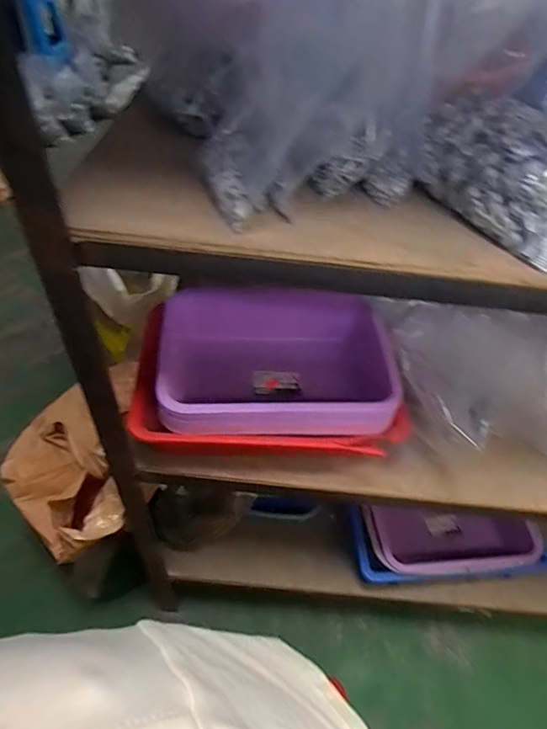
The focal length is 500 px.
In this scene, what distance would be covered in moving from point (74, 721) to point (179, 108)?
0.527 m

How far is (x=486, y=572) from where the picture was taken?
956 mm

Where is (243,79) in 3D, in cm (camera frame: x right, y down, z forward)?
(-2.9, -27.2, 47.4)

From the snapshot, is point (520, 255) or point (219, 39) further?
point (219, 39)

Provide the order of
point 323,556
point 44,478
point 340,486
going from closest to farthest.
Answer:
1. point 340,486
2. point 44,478
3. point 323,556

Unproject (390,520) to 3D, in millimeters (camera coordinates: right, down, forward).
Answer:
(251, 336, 1068)

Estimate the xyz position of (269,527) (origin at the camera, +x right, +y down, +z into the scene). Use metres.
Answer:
(-0.008, 0.353, 1.075)

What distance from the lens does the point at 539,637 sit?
3.642 feet

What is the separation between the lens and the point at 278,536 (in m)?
1.068

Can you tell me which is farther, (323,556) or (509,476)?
(323,556)

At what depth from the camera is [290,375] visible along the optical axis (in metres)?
0.729

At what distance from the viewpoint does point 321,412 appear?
61.9cm

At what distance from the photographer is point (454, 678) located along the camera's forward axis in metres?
1.047

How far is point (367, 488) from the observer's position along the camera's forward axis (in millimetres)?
692

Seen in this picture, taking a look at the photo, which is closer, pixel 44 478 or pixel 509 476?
pixel 509 476

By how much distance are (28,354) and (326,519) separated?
1168mm

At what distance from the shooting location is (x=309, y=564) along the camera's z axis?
3.374 feet

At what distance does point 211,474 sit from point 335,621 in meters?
0.613

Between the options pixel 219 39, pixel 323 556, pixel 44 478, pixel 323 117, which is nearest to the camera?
pixel 323 117

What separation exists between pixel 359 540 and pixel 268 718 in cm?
81.2

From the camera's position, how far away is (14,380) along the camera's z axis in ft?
5.283

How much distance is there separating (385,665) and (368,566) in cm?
29.0

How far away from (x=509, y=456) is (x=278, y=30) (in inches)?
24.08
